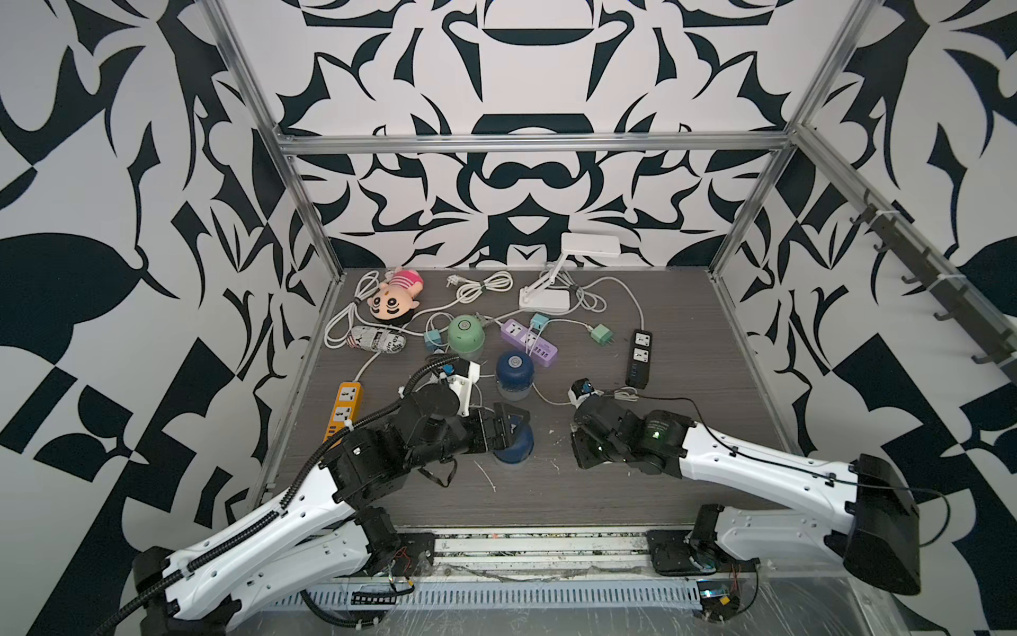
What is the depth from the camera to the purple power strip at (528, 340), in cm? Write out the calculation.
Real span ≈ 18.1 cm
Edges: (500, 321), (556, 360)
Span in the image = sqrt((556 - 500)^2 + (360 - 321)^2) = 68 px
Focal length ≈ 400 px
Depth = focal length * real span / span in the image = 400 * 18.1 / 68 = 106.5 cm
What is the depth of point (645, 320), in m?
1.092
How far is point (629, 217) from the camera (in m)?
1.135
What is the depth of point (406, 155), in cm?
98.0
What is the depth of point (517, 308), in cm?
111.0
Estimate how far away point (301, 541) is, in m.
0.450
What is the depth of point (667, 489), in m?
0.834
